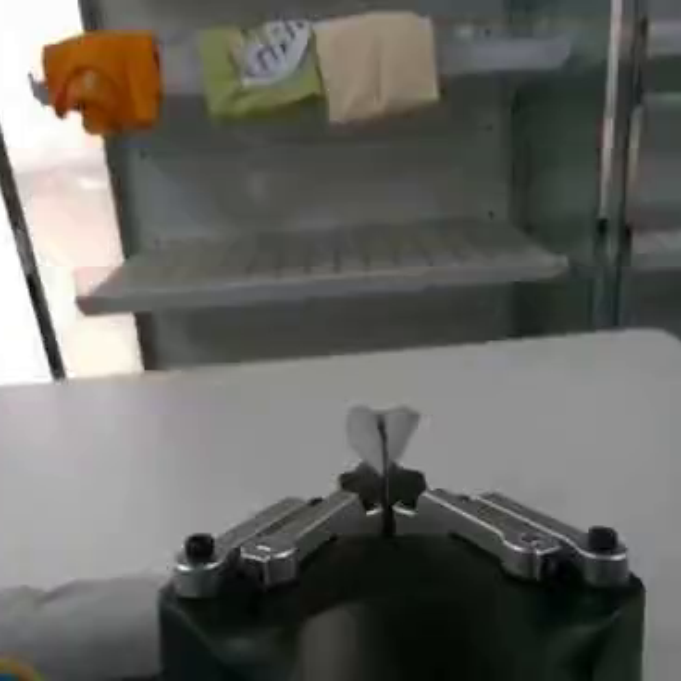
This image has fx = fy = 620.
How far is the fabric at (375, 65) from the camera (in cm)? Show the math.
Physical size ≈ 18.7 cm
Opposite edges: (322, 74), (435, 56)
Size in pixels = sqrt((435 - 322)^2 + (74 - 56)^2) = 114 px
Depth = focal length * physical size / size in pixels = 620 * 18.7 / 114 = 101.7 cm
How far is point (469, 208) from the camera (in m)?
1.458
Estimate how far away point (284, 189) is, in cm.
142.6
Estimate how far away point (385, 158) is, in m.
1.408
